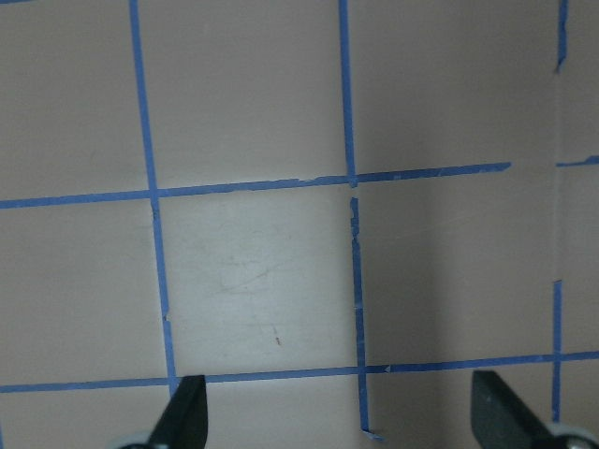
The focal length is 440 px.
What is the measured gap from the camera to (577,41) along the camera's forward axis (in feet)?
1.573

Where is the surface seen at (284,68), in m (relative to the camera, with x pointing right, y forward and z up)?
(-0.026, 0.493, 0.175)

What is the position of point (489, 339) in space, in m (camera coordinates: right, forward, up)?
(0.228, 0.548, -0.144)

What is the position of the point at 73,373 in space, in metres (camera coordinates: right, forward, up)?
(-0.305, 0.570, -0.195)

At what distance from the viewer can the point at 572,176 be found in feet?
1.665

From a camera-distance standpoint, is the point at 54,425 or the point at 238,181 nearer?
the point at 238,181

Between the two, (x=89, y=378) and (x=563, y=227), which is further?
(x=89, y=378)

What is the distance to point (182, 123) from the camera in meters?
0.508

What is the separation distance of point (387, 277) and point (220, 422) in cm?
29.3

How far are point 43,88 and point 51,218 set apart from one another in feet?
0.501

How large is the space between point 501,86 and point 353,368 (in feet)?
1.248

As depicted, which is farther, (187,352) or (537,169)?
(187,352)

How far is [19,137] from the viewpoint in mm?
515

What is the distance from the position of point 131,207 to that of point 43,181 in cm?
10.9

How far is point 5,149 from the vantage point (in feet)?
1.699

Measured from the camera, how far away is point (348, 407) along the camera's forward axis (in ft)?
1.868

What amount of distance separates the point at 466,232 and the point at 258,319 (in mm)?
276

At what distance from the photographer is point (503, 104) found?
495mm

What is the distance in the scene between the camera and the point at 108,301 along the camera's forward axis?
551 mm

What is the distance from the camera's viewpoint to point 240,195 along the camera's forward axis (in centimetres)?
52.2

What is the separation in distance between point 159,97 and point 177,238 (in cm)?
16.6
